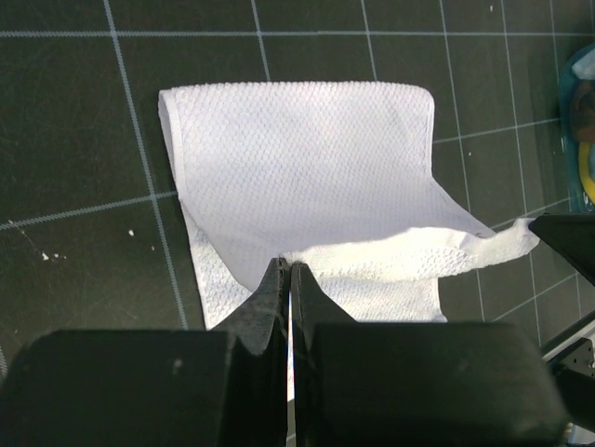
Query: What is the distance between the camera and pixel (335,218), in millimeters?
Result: 300 millimeters
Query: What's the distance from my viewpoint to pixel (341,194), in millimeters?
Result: 312 millimeters
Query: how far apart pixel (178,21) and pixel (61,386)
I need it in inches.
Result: 11.0 inches
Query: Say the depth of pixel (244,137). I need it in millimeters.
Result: 270 millimeters
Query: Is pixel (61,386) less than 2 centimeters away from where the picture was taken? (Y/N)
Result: N
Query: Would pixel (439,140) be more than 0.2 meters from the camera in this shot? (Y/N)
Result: Y
